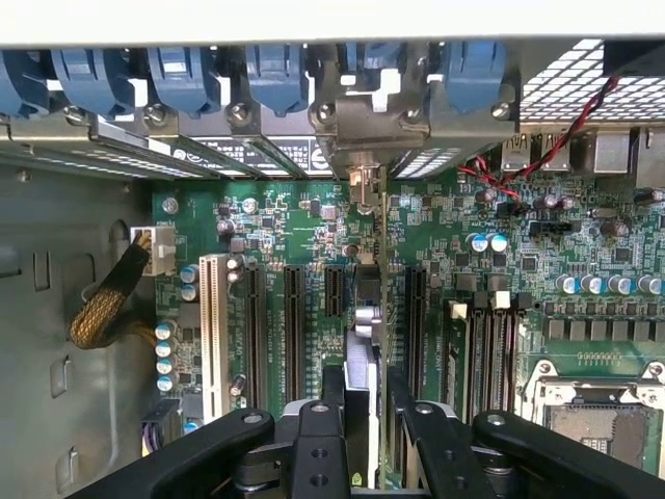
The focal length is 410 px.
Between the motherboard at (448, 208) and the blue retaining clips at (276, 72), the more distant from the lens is the motherboard.
